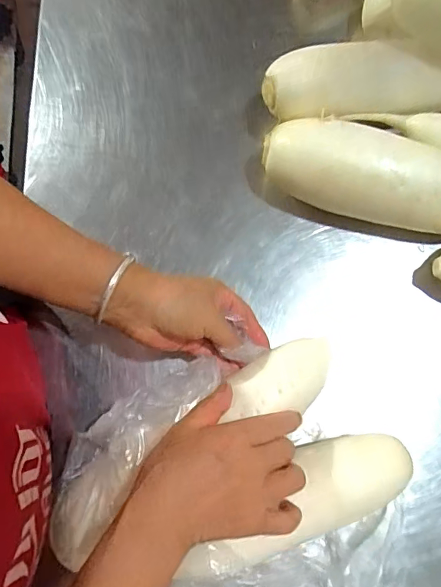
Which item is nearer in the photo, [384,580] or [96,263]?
[96,263]

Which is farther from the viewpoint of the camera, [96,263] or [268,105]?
[268,105]

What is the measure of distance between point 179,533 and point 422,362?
28.7cm

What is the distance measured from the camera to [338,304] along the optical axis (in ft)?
1.515

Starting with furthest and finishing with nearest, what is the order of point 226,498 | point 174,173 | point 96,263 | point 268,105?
1. point 174,173
2. point 268,105
3. point 96,263
4. point 226,498

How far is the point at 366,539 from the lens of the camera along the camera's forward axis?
404 mm

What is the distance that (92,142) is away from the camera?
529 mm

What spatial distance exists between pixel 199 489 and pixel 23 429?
116 millimetres

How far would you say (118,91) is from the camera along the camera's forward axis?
525 mm

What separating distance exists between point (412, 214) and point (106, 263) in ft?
0.911

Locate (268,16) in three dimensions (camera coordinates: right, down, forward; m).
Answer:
(0.063, -0.342, 0.566)

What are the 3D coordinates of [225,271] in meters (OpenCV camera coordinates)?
(0.008, -0.022, 0.469)

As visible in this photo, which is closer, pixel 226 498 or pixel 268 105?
pixel 226 498

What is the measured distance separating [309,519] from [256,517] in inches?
2.74

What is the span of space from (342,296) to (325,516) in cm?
20.9

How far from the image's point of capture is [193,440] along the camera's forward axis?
32.0 centimetres

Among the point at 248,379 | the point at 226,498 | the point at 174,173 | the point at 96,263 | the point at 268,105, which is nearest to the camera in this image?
the point at 226,498

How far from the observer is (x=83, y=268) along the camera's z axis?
33.8 centimetres

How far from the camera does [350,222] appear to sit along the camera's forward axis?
46.1 centimetres

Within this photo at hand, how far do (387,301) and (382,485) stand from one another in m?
0.181

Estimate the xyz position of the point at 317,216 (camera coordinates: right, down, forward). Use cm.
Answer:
(10.3, -8.0, 47.0)

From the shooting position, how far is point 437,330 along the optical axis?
0.445m

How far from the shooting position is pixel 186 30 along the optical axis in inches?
20.45
